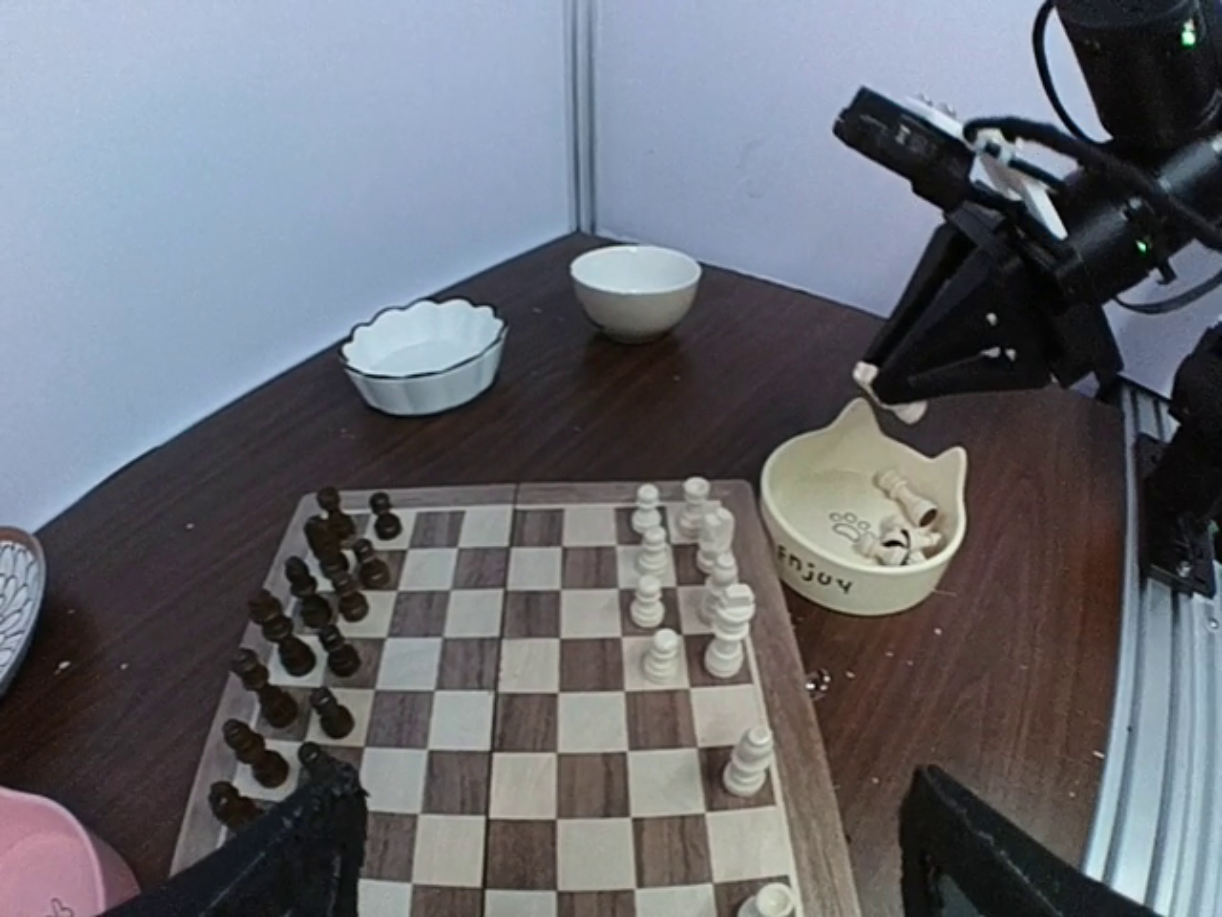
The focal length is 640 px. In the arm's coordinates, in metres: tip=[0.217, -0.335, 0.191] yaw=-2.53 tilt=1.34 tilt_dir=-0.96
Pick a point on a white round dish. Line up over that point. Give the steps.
White round dish: at (821, 497)
Where the gripper would land: below the image
Offset right in the image ≈ 0.121 m
Offset up in the image ≈ 0.270 m
Image right, in the arm's axes = (cos(yaw), sin(yaw)) = (cos(-2.53), sin(-2.53)) = (-0.819, -0.574)
Image up, in the arm's axes = (-sin(yaw), cos(yaw)) = (0.574, -0.819)
Move = offset right · image right + offset up · image up = 0.121 · (-0.819, -0.574) + 0.270 · (0.574, -0.819) = (0.056, -0.291) m
Target = tip + move = (0.217, -0.335) + (0.056, -0.291) = (0.273, -0.626) m
Length of the move = √(0.056² + (-0.291)²) = 0.296 m
Lined up before the move (within 0.02 m)? 0.296 ≥ 0.02, so no
